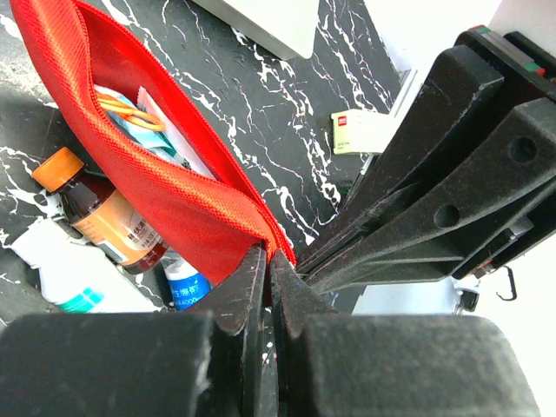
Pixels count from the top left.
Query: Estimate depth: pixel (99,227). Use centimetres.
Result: 23.0 centimetres.
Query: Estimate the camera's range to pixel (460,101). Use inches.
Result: 4.6 inches.
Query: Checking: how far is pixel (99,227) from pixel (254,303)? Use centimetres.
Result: 18.4 centimetres.
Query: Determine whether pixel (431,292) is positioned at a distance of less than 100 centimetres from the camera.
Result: Yes.
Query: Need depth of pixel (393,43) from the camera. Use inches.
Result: 22.4 inches.
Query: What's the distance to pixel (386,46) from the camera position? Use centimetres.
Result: 56.8 centimetres.
